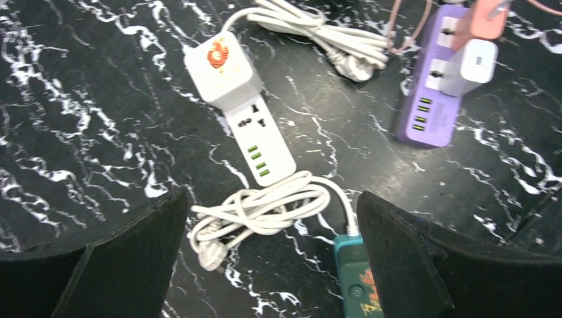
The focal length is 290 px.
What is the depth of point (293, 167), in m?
0.33
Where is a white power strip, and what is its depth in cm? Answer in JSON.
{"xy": [256, 132], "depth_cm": 33.4}
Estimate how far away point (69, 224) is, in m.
0.39
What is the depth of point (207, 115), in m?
0.37
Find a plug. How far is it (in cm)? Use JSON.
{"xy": [471, 65], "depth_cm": 27.2}
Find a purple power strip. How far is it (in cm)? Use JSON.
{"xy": [428, 118], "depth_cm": 31.7}
